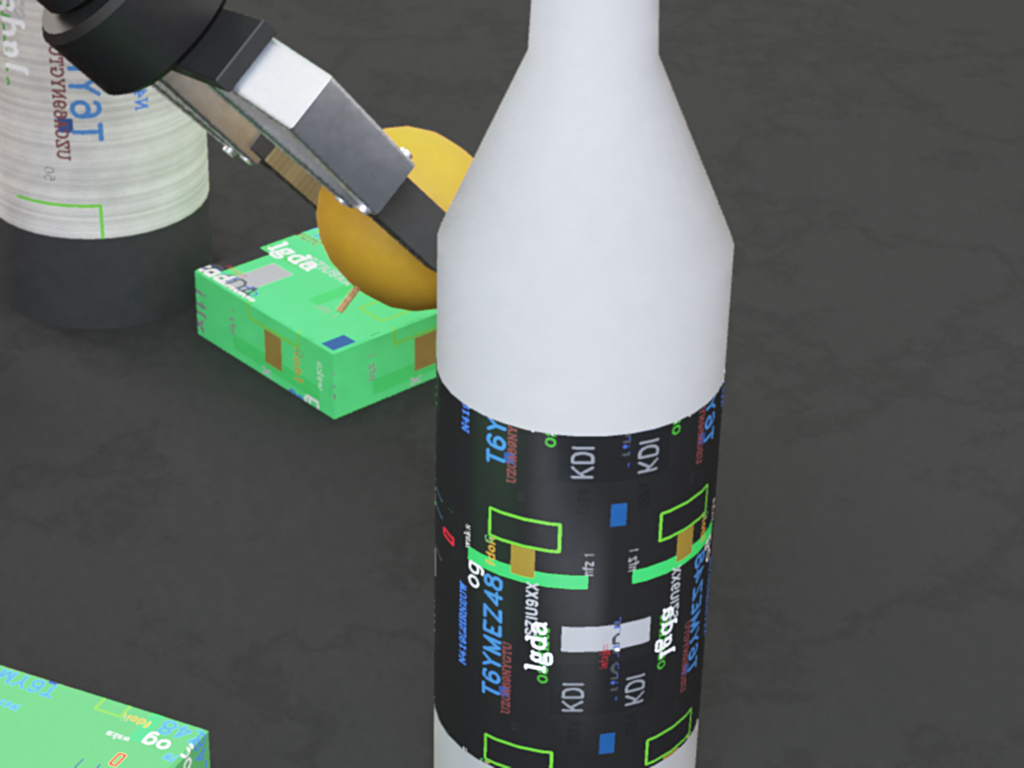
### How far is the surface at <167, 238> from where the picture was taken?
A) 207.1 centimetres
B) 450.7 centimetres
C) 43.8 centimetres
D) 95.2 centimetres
D

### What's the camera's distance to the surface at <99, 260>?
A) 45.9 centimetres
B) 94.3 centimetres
B

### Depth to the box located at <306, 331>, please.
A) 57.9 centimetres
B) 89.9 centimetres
B

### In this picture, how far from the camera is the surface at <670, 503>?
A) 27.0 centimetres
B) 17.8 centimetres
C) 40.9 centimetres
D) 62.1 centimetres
D

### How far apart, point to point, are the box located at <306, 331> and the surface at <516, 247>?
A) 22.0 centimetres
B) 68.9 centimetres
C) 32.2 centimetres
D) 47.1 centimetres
C

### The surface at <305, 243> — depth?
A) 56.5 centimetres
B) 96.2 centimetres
B

